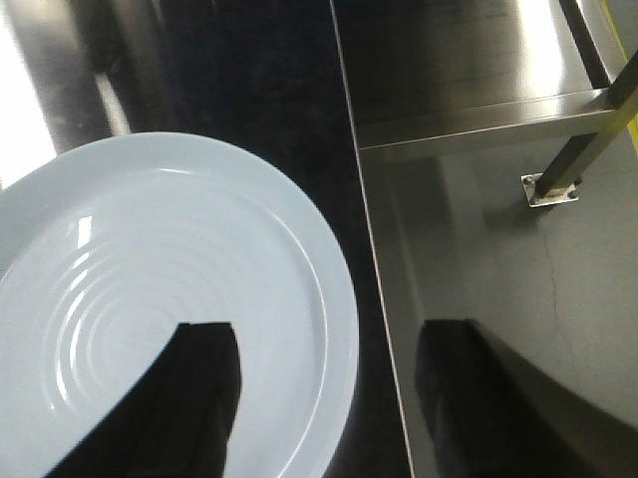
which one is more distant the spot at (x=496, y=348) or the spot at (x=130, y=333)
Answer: the spot at (x=130, y=333)
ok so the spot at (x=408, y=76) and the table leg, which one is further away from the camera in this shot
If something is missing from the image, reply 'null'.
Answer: the table leg
